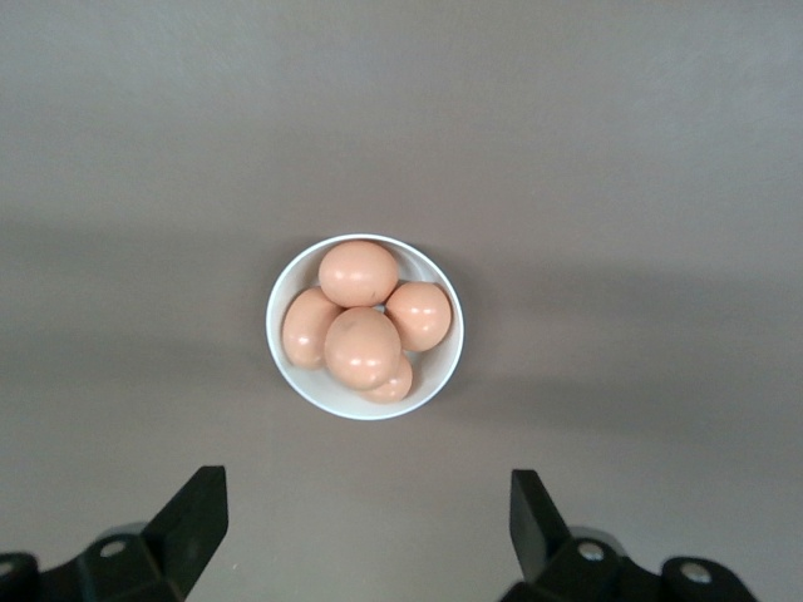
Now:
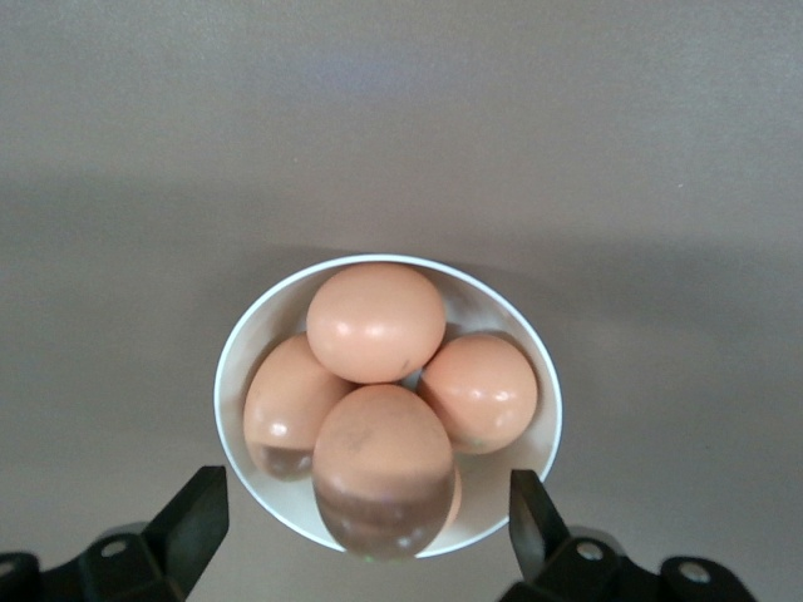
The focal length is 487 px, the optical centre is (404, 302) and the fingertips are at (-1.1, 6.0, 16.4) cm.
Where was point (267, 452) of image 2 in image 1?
[297, 353]
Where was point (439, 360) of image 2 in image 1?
[394, 295]
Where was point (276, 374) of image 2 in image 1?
[301, 307]
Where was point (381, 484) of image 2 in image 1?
[360, 347]
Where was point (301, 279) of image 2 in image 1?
[315, 250]
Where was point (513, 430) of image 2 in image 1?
[436, 333]
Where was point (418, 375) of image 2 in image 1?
[384, 307]
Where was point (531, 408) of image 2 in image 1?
[446, 320]
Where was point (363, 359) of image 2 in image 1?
[350, 291]
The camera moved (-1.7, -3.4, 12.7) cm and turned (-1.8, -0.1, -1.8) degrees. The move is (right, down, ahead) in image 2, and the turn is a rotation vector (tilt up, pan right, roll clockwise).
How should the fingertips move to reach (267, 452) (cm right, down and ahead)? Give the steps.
In image 1: (297, 353)
Lens distortion: small
Without the rotation = (297, 353) rotated by (1.8, 0.1, 1.8) degrees = (297, 334)
Parallax in y = 334 − 452 = -118 px
Pixels from centre = 334 − 302 = 32 px
Depth = (focal length × move down − pixels from centre × move ahead) / parallax = (487 × (-3.4) − 32 × 12.7) / (-118) = (-1655.8 − 406.4) / (-118) = -2062.2 / (-118) = 17.5 cm
Right of the camera = (x − centre x) × depth / focal length = (267 − 404) × 17.5 / 487 = -4.9 cm
Down from the camera = (y − centre y) × depth / focal length = (452 − 302) × 17.5 / 487 = 5.4 cm
Offset = (right, down, depth) − fingertips = (-4.9, 5.4, 17.5) − (-1.1, 6.0, 16.4) = (-3.8, -0.6, 1.1) cm
Would the fingertips close on that exact spot? maybe
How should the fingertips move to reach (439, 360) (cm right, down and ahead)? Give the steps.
In image 1: (394, 295)
Lens distortion: small
Without the rotation = (394, 295) rotated by (1.8, 0.1, 1.8) degrees = (395, 279)
Parallax in y = 279 − 360 = -81 px
Pixels from centre = 279 − 302 = -23 px
Depth = (focal length × move down − pixels from centre × move ahead) / parallax = (487 × (-3.4) − (-23) × 12.7) / (-81) = (-1655.8 − (-292.1)) / (-81) = -1363.7 / (-81) = 16.8 cm
Right of the camera = (x − centre x) × depth / focal length = (439 − 404) × 16.8 / 487 = 1.2 cm
Down from the camera = (y − centre y) × depth / focal length = (360 − 302) × 16.8 / 487 = 2.0 cm
Offset = (right, down, depth) − fingertips = (1.2, 2.0, 16.8) − (-1.1, 6.0, 16.4) = (2.3, -4.0, 0.4) cm
Would the fingertips close on that exact spot? no
